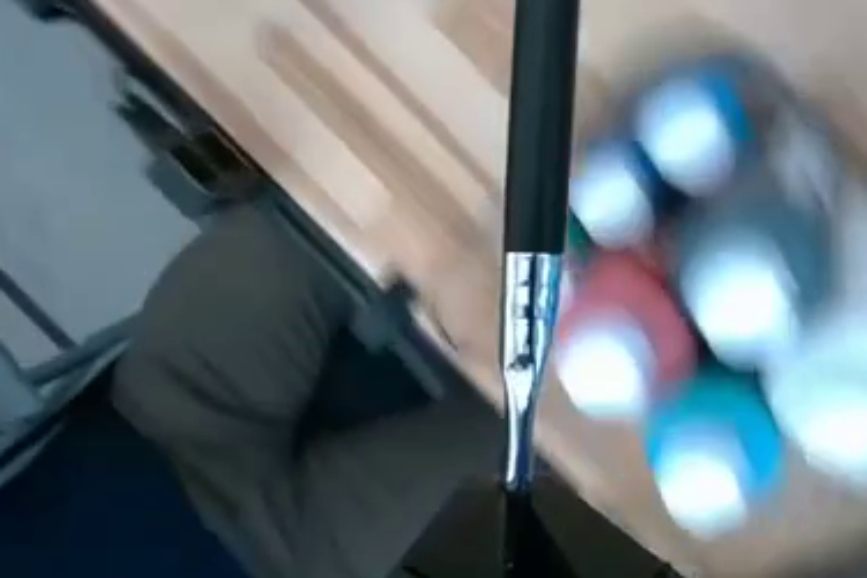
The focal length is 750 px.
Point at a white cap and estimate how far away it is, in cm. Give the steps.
Position in the image: (683, 130)
Edge pixels: (650, 156), (726, 118)
Span in pixels = sqrt((726 - 650)^2 + (156 - 118)^2) = 85 px
True span: about 3.1 cm
Depth = focal length * true span / span in pixels = 750 * 3.1 / 85 = 27.4 cm
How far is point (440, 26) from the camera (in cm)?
38.0
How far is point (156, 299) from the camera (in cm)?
89.9
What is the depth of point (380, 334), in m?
0.473
